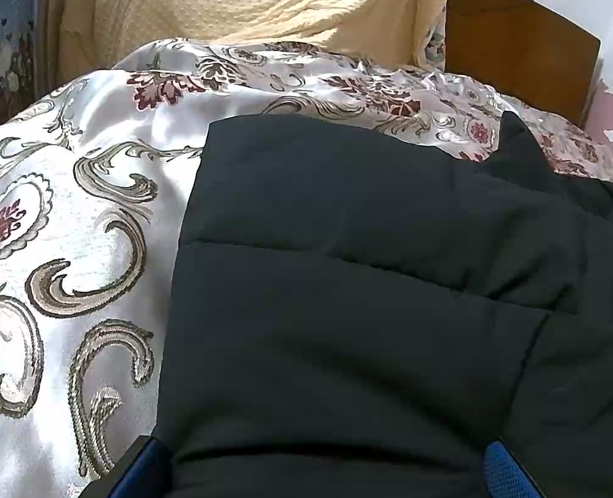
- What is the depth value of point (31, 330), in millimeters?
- 111 millimeters.
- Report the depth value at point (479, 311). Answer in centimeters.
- 12.2 centimeters.
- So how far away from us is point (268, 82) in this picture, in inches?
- 17.6 inches.
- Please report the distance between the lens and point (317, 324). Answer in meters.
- 0.113 meters.
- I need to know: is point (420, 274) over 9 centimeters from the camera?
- Yep.
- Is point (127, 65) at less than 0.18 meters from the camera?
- Nope.
